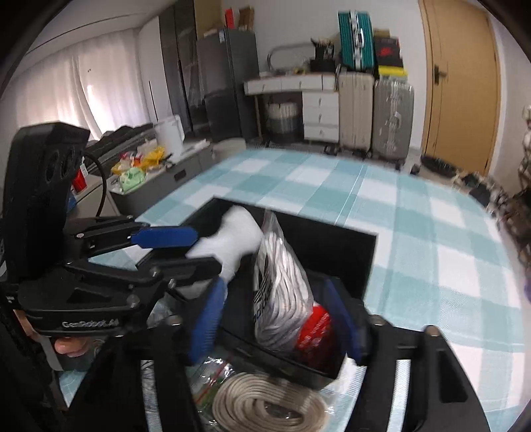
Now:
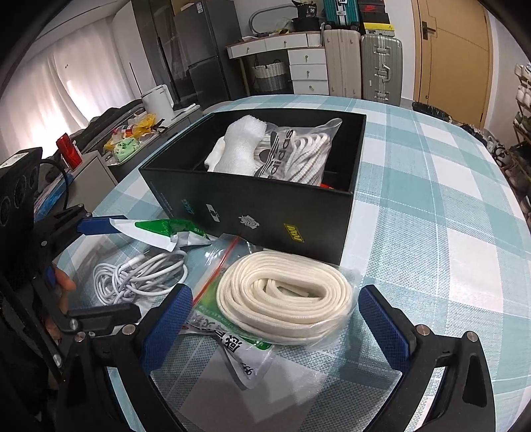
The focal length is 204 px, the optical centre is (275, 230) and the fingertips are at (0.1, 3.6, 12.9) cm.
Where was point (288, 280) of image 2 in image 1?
[274, 403]
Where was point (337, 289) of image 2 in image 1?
[314, 418]
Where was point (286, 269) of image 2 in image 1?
[273, 394]
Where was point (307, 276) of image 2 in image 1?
[290, 403]
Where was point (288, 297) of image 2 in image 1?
[274, 418]
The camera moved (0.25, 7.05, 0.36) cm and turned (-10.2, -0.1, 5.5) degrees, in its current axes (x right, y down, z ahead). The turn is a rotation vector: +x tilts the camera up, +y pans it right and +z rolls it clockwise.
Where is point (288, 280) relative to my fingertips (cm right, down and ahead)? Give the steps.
Same point in image 1: (274, 403)
Lens distortion: too large to triangulate
Depth by eye ≈ 12.0 cm
Right of the camera = (x - centre x) * depth / focal length = (288 - 275) * 12.0 / 204 = 0.8 cm
Down from the camera = (y - centre y) * depth / focal length = (280 - 230) * 12.0 / 204 = 2.9 cm
Offset = (right, down, depth) - fingertips = (0.8, 2.9, 12.0) - (0.1, 3.6, 12.9) = (0.7, -0.7, -0.9) cm
Between the fingers? yes
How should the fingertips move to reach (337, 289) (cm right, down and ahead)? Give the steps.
Same point in image 1: (314, 418)
Lens distortion: too large to triangulate
Depth by eye ≈ 11.1 cm
Right of the camera ≈ 3.6 cm
Down from the camera ≈ 3.4 cm
Offset = (right, down, depth) - fingertips = (3.6, 3.4, 11.1) - (0.1, 3.6, 12.9) = (3.5, -0.2, -1.8) cm
Between the fingers? maybe
